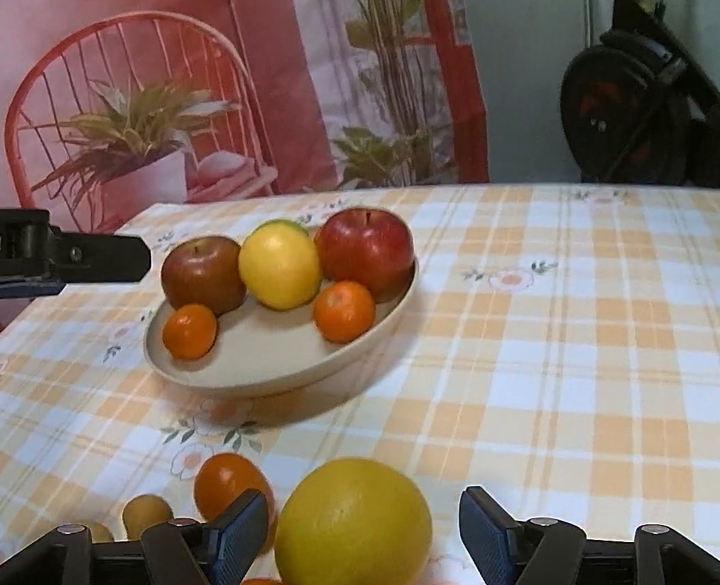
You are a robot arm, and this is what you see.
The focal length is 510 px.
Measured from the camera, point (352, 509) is 14.4 cm away.
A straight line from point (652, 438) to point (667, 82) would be 111.6 cm long.
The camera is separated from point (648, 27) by 97.2 cm.
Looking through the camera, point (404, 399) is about 26.6 cm away.
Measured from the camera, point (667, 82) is 96.3 cm away.
